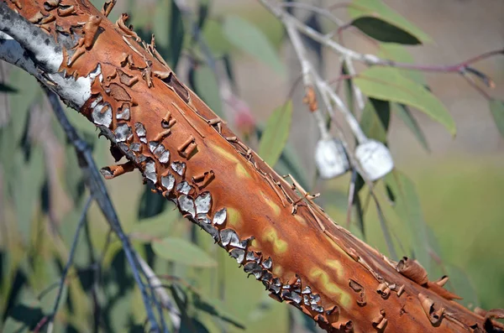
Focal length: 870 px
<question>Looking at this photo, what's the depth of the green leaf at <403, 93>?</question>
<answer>504 mm</answer>
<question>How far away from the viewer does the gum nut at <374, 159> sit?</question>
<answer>501 mm</answer>
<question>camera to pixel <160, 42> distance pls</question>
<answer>648 mm</answer>
